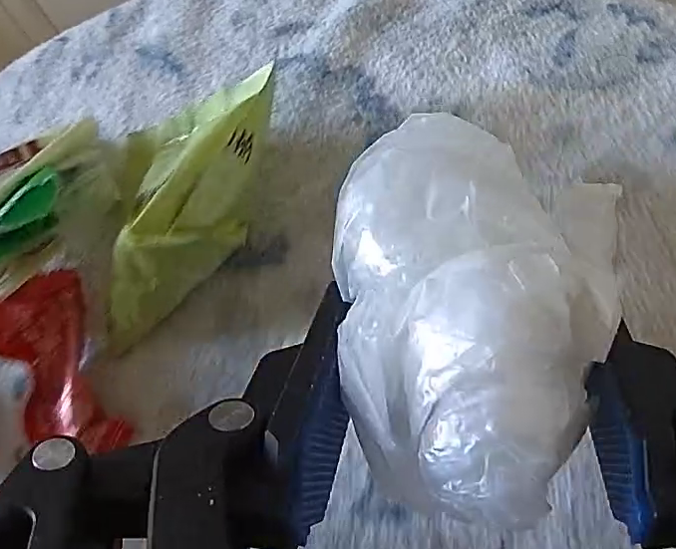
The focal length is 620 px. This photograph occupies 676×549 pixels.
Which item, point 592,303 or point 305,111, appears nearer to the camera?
point 592,303

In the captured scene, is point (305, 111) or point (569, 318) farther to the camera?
point (305, 111)

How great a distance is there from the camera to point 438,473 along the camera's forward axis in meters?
0.092

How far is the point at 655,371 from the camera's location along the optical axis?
0.086 meters

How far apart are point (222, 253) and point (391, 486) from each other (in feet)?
0.242

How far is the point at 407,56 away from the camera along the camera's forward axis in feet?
0.601

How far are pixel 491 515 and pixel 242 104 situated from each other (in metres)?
0.113

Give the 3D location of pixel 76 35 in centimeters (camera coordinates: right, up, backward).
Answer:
(-12.8, 10.4, -25.8)

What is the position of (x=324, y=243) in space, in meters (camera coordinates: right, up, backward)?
(-0.004, 0.008, -0.166)

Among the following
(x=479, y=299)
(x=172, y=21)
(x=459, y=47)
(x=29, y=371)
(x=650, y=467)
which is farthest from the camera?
(x=172, y=21)

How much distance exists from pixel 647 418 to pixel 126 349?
13.9 cm

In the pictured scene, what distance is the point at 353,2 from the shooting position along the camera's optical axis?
0.200 metres

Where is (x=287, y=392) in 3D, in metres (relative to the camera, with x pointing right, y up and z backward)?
(-0.008, -0.018, -0.094)

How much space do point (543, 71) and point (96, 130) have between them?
0.482ft

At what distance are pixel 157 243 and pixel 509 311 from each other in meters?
0.088

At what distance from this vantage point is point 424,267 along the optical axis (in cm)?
10.2

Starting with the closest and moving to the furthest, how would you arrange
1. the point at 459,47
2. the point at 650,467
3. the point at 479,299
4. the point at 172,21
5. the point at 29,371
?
the point at 650,467, the point at 479,299, the point at 29,371, the point at 459,47, the point at 172,21

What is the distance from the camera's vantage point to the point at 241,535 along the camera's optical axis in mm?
73

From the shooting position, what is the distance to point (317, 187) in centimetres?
17.4

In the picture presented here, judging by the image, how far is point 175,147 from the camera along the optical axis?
171 millimetres

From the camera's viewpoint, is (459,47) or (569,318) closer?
(569,318)

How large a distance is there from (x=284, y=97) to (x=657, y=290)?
0.414 feet

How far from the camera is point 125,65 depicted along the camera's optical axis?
23.3 cm
